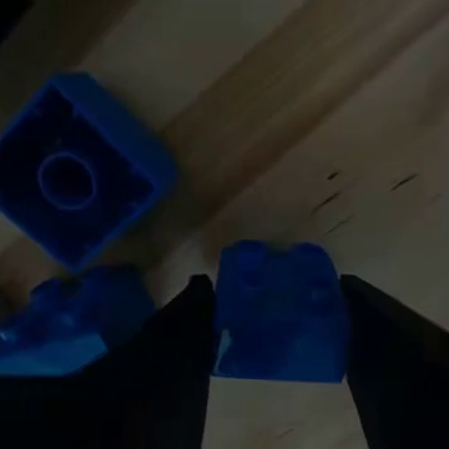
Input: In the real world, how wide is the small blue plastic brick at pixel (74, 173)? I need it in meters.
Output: 0.03m
